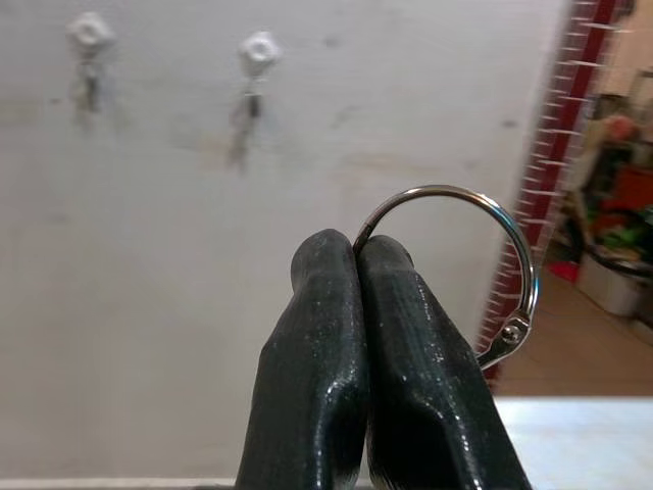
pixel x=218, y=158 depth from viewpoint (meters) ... 0.675
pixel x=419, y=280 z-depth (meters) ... 0.078
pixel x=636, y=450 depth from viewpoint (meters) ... 0.297
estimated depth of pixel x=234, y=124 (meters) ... 0.654
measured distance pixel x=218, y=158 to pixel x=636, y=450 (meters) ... 0.620
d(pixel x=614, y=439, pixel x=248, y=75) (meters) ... 0.612
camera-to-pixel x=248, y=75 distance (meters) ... 0.627
